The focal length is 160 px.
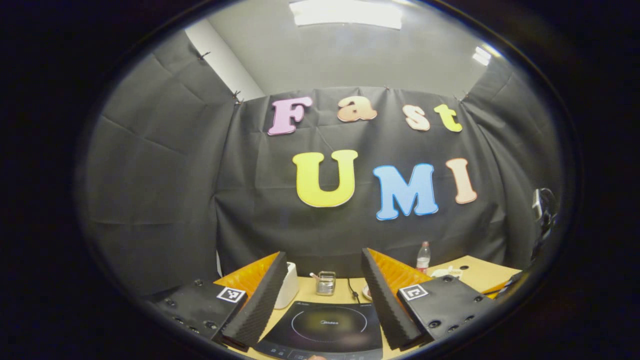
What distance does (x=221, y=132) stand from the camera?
3.123 feet

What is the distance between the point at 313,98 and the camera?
1045mm

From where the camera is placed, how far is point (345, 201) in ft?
2.673

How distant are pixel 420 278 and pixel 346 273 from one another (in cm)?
81.8

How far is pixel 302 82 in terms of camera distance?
2.208 meters

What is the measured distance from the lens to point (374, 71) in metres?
1.811

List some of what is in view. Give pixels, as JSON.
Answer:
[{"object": "cooktop", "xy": [325, 330]}]

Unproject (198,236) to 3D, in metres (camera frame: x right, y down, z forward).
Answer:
(-0.660, 0.331, 0.631)

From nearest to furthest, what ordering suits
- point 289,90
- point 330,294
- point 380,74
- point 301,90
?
1. point 330,294
2. point 301,90
3. point 380,74
4. point 289,90

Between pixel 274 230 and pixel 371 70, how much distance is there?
2.701 meters

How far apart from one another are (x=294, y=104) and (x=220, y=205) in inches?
37.31

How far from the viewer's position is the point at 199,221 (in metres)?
0.674

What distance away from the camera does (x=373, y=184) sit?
821 millimetres

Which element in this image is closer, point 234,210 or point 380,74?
point 234,210

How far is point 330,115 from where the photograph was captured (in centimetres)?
97.0

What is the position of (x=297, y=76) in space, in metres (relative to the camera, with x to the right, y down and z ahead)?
(-0.376, -1.973, 2.067)

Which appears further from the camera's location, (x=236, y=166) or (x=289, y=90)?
(x=289, y=90)

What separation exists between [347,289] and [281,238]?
46.2 centimetres
